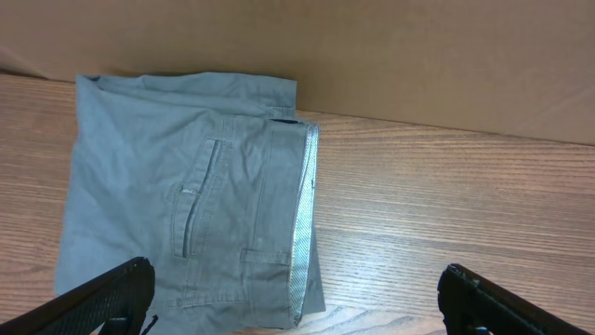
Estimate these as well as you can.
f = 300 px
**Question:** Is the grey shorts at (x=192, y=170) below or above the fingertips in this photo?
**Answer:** The grey shorts at (x=192, y=170) appears above the fingertips in the photo.

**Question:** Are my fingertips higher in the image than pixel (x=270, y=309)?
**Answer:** Yes.

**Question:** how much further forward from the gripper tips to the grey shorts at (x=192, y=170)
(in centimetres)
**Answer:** 22.0 centimetres along the approach axis.

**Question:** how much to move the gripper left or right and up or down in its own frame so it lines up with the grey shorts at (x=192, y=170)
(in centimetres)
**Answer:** You'd move 11.4 centimetres left and 7.3 centimetres down.

